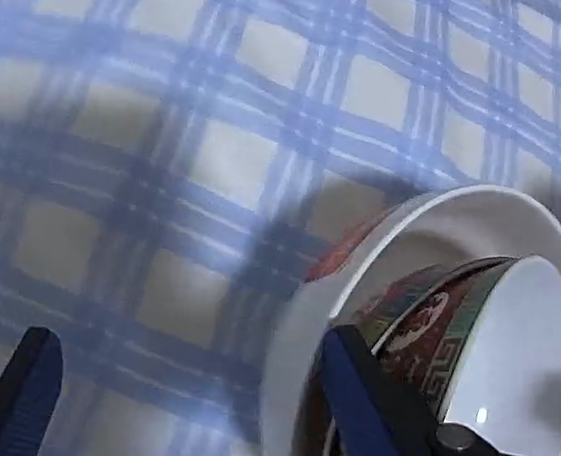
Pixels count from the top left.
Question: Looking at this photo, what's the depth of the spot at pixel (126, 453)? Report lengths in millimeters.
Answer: about 165 millimeters

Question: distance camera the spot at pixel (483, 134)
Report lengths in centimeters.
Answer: about 24.2 centimeters

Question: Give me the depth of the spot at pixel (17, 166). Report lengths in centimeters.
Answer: about 18.0 centimeters

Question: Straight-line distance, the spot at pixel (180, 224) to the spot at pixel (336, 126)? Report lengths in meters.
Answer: about 0.079 meters

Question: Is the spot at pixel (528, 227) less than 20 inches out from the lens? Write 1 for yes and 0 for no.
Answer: 1

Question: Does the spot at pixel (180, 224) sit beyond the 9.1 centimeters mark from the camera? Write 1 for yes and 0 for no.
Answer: 1

